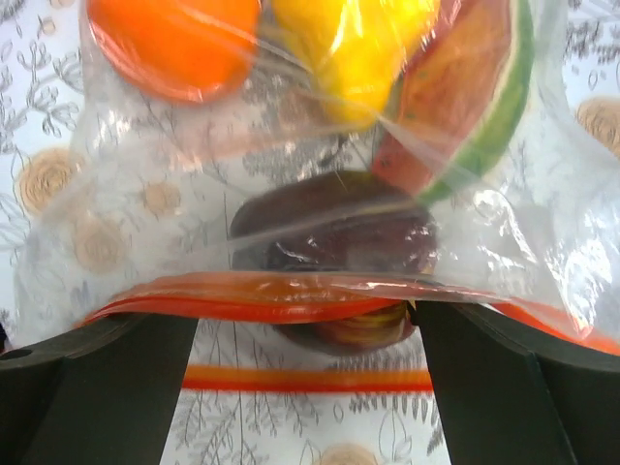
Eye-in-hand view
(1) Compute the depth of the point at 99,151 in camera coordinates. (Unit: cm) Digits only.
Solution: 20
(2) What's the z-distance of the point at 346,375 from the camera? (Unit: cm) Digits only.
Solution: 19
(3) So how far away from us is the point at 253,424 in this picture? (Unit: cm) Digits only.
Solution: 19
(4) Depth of the point at 557,103 from the viewer? (Unit: cm) Digits only.
Solution: 21
(5) How much distance separates the camera from the point at 422,358? (Unit: cm) Digits only.
Solution: 20
(6) What is the distance between the camera and the point at 86,261? (Unit: cm) Digits only.
Solution: 20
(7) Distance of the point at 216,129 from the lens? (Unit: cm) Digits only.
Solution: 21
